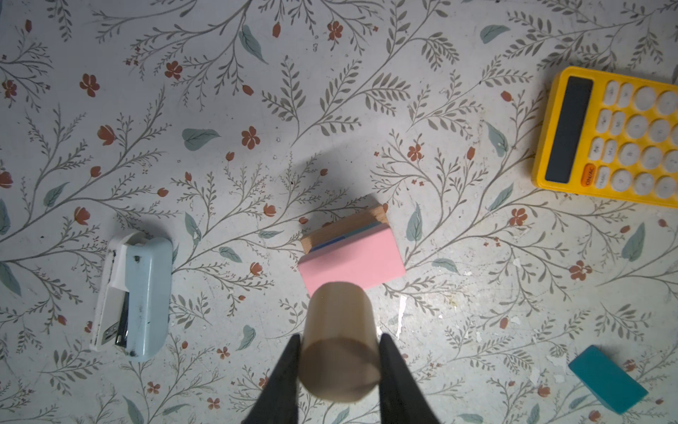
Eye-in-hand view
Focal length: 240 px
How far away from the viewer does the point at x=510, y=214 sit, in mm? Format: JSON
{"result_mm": 210}
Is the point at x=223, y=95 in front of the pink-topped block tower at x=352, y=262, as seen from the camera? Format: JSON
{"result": false}
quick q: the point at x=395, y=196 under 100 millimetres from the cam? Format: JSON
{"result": false}
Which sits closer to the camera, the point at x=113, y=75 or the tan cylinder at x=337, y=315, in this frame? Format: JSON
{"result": "tan cylinder at x=337, y=315"}
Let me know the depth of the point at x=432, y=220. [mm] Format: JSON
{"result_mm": 212}
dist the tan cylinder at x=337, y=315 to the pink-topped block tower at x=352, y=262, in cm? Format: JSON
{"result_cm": 5.4}
